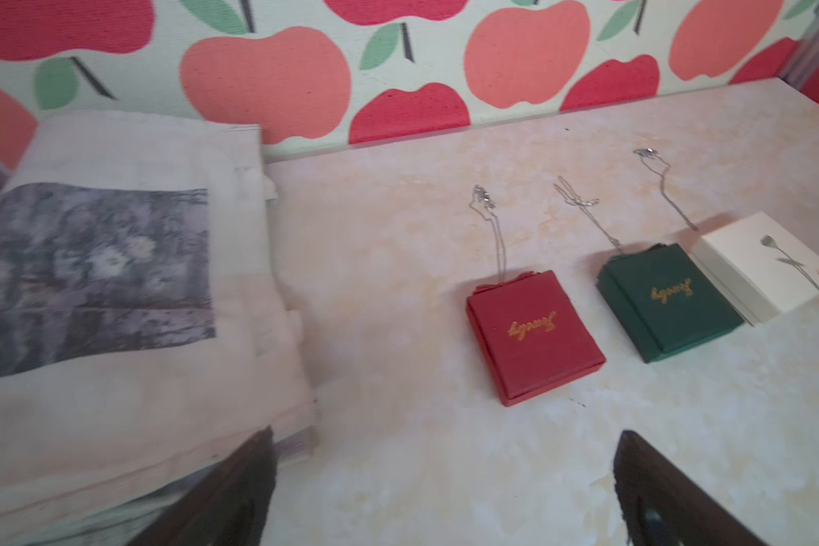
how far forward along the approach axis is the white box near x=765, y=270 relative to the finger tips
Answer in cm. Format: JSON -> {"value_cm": 21.6}
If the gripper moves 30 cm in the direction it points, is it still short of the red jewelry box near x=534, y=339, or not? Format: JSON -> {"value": false}
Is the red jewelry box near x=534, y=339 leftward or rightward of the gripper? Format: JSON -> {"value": "right"}
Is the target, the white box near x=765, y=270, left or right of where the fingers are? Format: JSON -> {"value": "right"}
